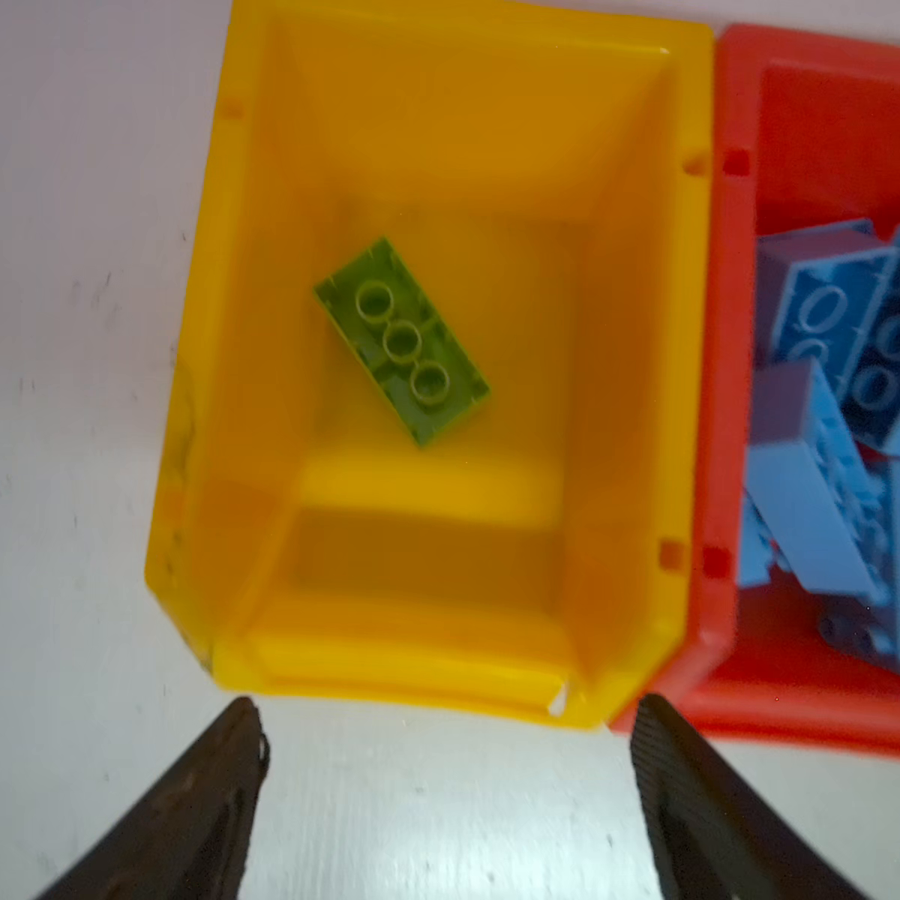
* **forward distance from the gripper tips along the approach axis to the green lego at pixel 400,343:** 107 millimetres
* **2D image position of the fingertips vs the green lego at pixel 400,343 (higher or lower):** Lower
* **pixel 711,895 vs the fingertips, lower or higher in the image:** Lower
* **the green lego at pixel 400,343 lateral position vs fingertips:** Left by 14 millimetres
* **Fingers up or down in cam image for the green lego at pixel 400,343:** Up
